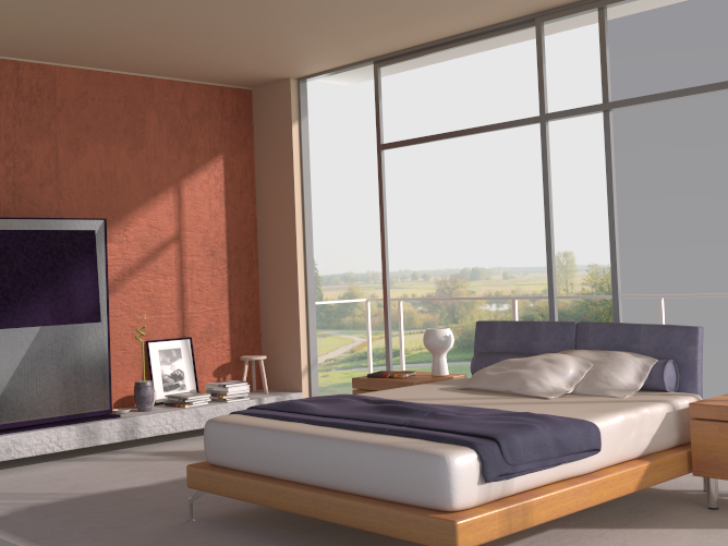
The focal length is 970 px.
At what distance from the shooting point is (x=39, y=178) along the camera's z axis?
304 inches

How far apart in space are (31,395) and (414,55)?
13.2 ft

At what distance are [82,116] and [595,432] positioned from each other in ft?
17.1

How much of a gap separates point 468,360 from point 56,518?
2104 cm

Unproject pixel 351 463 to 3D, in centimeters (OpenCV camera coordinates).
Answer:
(-6, 87, 445)

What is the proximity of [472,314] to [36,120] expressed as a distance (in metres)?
19.3

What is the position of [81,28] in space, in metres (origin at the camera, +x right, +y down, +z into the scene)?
(-2.02, -1.75, 6.82)

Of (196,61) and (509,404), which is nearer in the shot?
(509,404)

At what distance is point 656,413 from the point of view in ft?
17.0

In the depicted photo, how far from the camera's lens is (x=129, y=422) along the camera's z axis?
7.59m

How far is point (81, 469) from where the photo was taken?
22.9ft

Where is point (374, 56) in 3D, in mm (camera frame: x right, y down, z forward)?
(88, -1831, 8107)

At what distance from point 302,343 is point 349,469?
4.41 m

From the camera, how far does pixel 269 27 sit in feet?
23.0

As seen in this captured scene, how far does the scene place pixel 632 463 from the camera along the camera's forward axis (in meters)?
4.98

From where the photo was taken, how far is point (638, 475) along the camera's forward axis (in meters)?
4.92

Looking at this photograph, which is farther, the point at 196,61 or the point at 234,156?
the point at 234,156

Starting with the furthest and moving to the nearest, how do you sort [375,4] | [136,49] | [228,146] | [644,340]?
[228,146], [136,49], [375,4], [644,340]

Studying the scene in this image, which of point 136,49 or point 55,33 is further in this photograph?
point 136,49

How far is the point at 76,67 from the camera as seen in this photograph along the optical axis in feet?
26.2

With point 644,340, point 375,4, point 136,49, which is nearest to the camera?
point 644,340

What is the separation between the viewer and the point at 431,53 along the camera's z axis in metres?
7.78

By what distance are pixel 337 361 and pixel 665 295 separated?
62.3ft
